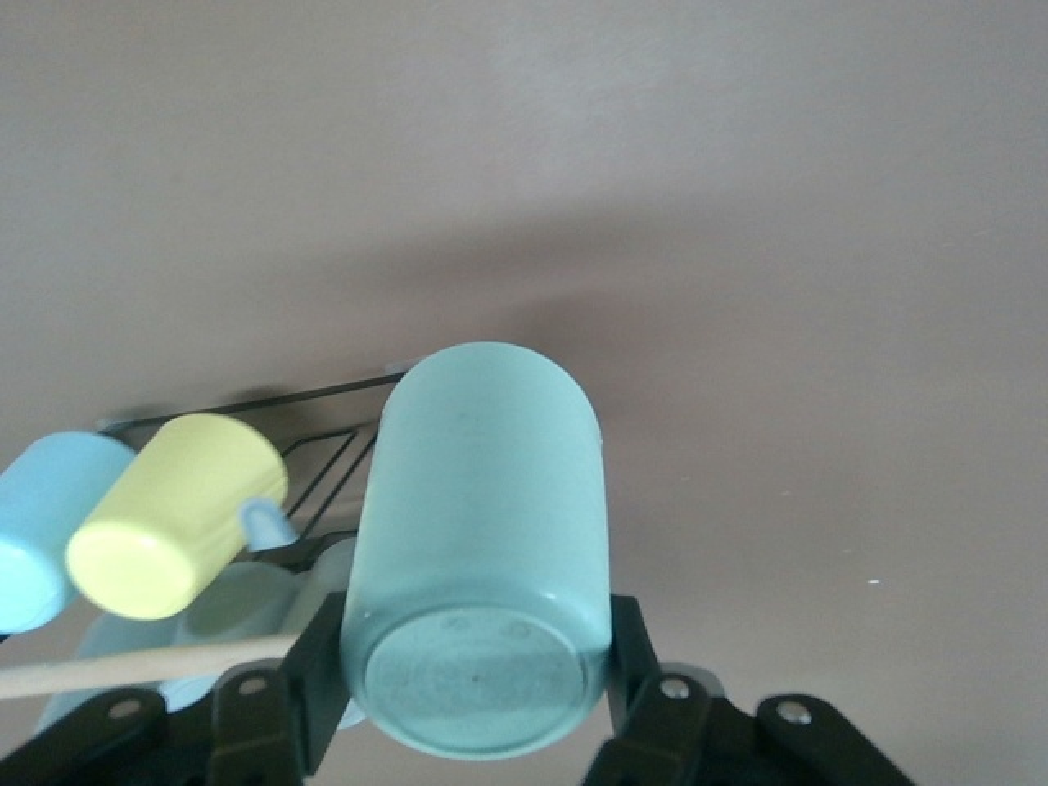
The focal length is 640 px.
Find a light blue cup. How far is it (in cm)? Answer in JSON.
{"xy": [478, 621], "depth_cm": 11.9}
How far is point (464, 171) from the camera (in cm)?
36.3
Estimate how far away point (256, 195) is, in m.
0.372
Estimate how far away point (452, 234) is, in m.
0.376
